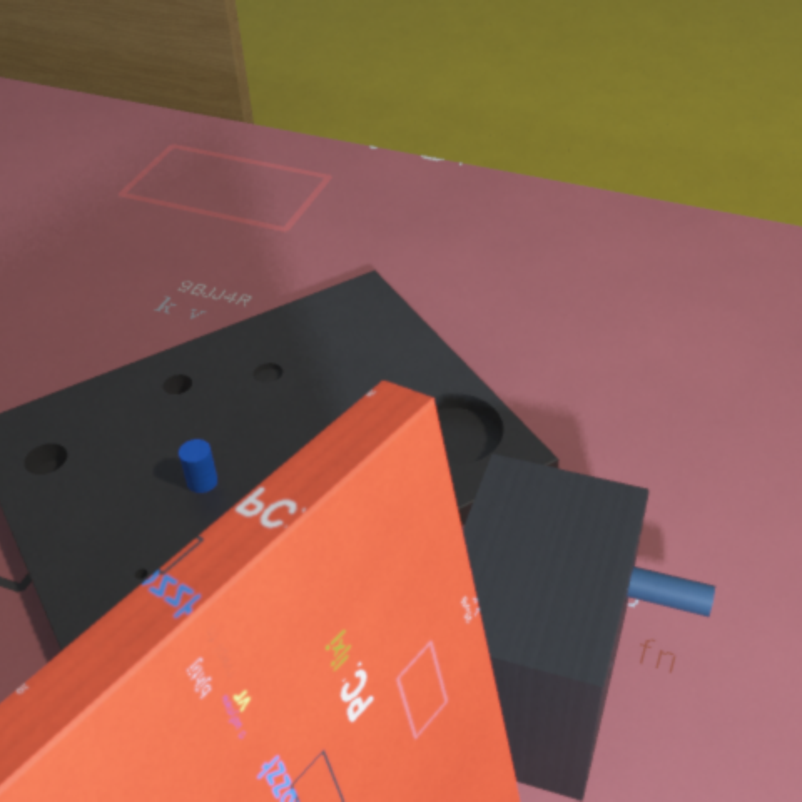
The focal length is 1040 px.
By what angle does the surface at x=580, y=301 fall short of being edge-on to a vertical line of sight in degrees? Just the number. 90
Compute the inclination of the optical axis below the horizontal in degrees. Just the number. 44
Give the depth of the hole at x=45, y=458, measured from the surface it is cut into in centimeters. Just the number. 1.0
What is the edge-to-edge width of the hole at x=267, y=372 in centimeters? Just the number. 1.3
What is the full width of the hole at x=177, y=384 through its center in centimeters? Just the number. 1.2
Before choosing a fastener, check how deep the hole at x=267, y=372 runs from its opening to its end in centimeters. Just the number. 0.3
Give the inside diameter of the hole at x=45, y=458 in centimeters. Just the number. 1.7
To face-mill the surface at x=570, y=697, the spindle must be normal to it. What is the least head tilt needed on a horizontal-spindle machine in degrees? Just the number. 0
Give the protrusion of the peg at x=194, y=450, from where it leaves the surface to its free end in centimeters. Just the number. 1.7
